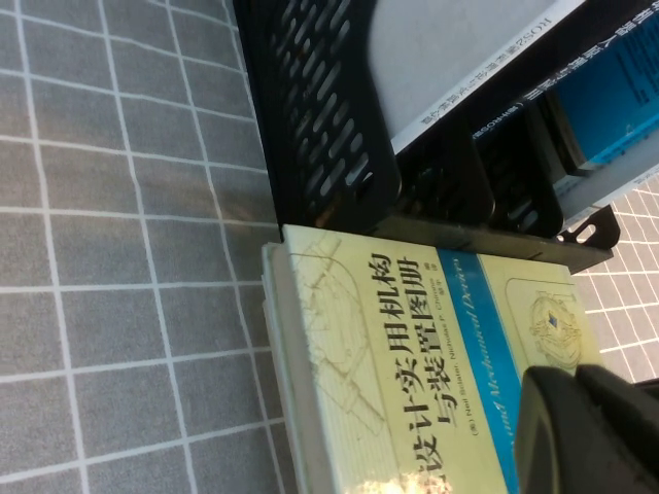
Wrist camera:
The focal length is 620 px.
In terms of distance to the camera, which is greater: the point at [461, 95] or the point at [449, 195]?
The point at [449, 195].

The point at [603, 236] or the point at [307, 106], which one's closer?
The point at [307, 106].

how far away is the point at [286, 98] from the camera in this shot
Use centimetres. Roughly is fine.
42 cm.

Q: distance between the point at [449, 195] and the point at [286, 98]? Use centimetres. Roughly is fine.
13 cm.

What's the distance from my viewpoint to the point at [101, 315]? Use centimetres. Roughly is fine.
31 cm.

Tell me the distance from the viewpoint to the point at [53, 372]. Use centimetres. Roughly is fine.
28 cm.

